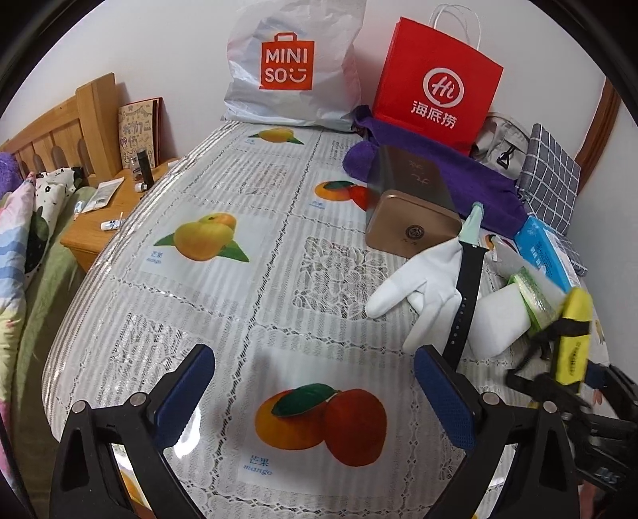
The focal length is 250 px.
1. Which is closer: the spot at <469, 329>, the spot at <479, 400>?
the spot at <479, 400>
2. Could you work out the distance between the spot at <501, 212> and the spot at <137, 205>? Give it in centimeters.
48.4 centimeters
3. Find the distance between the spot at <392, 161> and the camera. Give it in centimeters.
22.1 centimeters
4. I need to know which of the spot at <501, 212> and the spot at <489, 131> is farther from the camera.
the spot at <489, 131>
